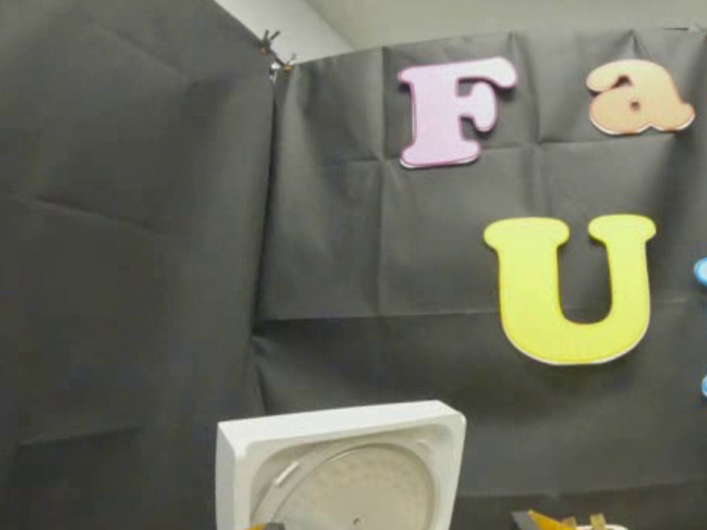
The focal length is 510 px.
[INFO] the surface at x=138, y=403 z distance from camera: 82.9 cm
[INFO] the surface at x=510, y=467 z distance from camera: 86.0 cm
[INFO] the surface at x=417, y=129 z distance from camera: 121.3 cm
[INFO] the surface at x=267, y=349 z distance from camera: 114.4 cm
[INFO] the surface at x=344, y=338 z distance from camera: 108.0 cm
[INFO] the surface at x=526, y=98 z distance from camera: 111.9 cm
